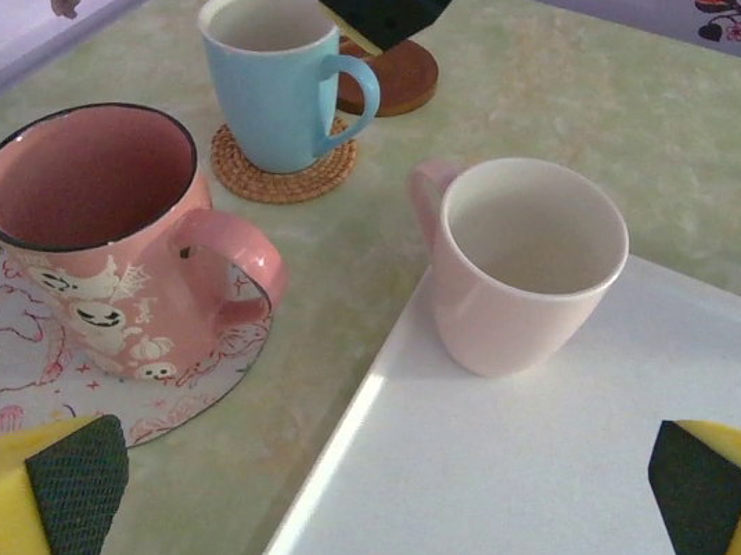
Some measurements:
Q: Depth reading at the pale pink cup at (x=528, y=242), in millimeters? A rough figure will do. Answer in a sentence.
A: From where the picture was taken, the pale pink cup at (x=528, y=242) is about 281 mm away.
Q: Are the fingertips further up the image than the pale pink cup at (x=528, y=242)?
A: No.
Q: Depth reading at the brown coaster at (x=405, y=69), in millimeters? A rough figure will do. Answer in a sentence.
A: From where the picture was taken, the brown coaster at (x=405, y=69) is about 467 mm away.
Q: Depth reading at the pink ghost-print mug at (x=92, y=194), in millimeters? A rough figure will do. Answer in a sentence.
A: From where the picture was taken, the pink ghost-print mug at (x=92, y=194) is about 266 mm away.
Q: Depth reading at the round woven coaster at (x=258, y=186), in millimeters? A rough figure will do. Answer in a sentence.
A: From where the picture was taken, the round woven coaster at (x=258, y=186) is about 380 mm away.
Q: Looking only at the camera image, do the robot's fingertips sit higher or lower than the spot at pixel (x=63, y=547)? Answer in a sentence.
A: The robot's fingertips are higher in the camera image.
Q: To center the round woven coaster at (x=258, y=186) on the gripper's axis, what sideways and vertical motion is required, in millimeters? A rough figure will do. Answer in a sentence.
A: Aligning the claw with the round woven coaster at (x=258, y=186) in the end effector's frame takes 91 mm to the left and 79 mm down.
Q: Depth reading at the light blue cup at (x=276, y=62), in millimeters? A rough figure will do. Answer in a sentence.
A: From where the picture was taken, the light blue cup at (x=276, y=62) is about 302 mm away.
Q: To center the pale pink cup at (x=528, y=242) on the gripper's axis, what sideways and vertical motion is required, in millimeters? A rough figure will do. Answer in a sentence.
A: The in-plane displacement from the gripper axis to the pale pink cup at (x=528, y=242) amounts to 72 mm to the right and 65 mm down.
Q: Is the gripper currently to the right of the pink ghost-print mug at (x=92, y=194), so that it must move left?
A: Yes.
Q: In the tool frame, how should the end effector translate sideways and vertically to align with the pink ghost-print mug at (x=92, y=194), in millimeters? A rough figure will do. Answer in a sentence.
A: The alignment correction needed for the pink ghost-print mug at (x=92, y=194) in the end effector's frame is 146 mm to the left and 37 mm down.
